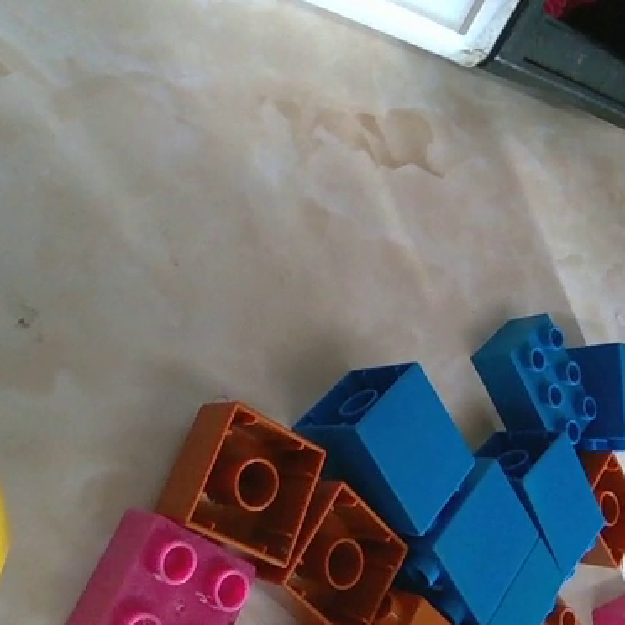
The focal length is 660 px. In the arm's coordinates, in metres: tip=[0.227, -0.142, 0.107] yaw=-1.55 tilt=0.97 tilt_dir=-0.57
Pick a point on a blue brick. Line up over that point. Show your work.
Blue brick: pixel (392, 439)
Where the gripper would land: (96, 491)
Offset right in the image ≈ 0.069 m
Offset up in the image ≈ 0.014 m
Image right, in the arm's axes = (cos(yaw), sin(yaw)) = (cos(-1.55), sin(-1.55)) = (0.021, -1.000)
Image up, in the arm's axes = (-sin(yaw), cos(yaw)) = (1.000, 0.021)
Move = offset right * image right + offset up * image up = 0.069 * (0.021, -1.000) + 0.014 * (1.000, 0.021) = (0.015, -0.069) m
Target = tip + move = (0.227, -0.142) + (0.015, -0.069) = (0.242, -0.211) m
Distance to move = sqrt(0.015^2 + (-0.069)^2) = 0.071 m
Lined up already (within 0.02 m)? 0.071 >= 0.02, so no
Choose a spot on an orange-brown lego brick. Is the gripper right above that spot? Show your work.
Orange-brown lego brick: pixel (242, 481)
Where the gripper would land: (96, 491)
Offset right in the image ≈ 0.033 m
Offset up in the image ≈ 0.002 m
Image right, in the arm's axes = (cos(yaw), sin(yaw)) = (cos(-1.55), sin(-1.55)) = (0.021, -1.000)
Image up, in the arm's axes = (-sin(yaw), cos(yaw)) = (1.000, 0.021)
Move = offset right * image right + offset up * image up = 0.033 * (0.021, -1.000) + 0.002 * (1.000, 0.021) = (0.003, -0.033) m
Target = tip + move = (0.227, -0.142) + (0.003, -0.033) = (0.230, -0.175) m
Distance to move = sqrt(0.003^2 + (-0.033)^2) = 0.033 m
Lined up (within 0.02 m)? 0.033 >= 0.02, so no
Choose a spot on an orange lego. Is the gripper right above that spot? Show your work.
Orange lego: pixel (622, 509)
Where the gripper would land: (96, 491)
Offset right in the image ≈ 0.202 m
Offset up in the image ≈ -0.009 m
Image right, in the arm's axes = (cos(yaw), sin(yaw)) = (cos(-1.55), sin(-1.55)) = (0.021, -1.000)
Image up, in the arm's axes = (-sin(yaw), cos(yaw)) = (1.000, 0.021)
Move = offset right * image right + offset up * image up = 0.202 * (0.021, -1.000) + (-0.009) * (1.000, 0.021) = (-0.005, -0.202) m
Target = tip + move = (0.227, -0.142) + (-0.005, -0.202) = (0.222, -0.344) m
Distance to move = sqrt((-0.005)^2 + (-0.202)^2) = 0.202 m
Lined up (within 0.02 m)? 0.202 >= 0.02, so no
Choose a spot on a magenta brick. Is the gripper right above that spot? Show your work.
Magenta brick: pixel (163, 597)
Where the gripper would land: (96, 491)
Offset right in the image ≈ 0.011 m
Offset up in the image ≈ -0.023 m
Image right, in the arm's axes = (cos(yaw), sin(yaw)) = (cos(-1.55), sin(-1.55)) = (0.021, -1.000)
Image up, in the arm's axes = (-sin(yaw), cos(yaw)) = (1.000, 0.021)
Move = offset right * image right + offset up * image up = 0.011 * (0.021, -1.000) + (-0.023) * (1.000, 0.021) = (-0.023, -0.011) m
Target = tip + move = (0.227, -0.142) + (-0.023, -0.011) = (0.204, -0.153) m
Distance to move = sqrt((-0.023)^2 + (-0.011)^2) = 0.025 m
Lined up (within 0.02 m)? 0.025 >= 0.02, so no
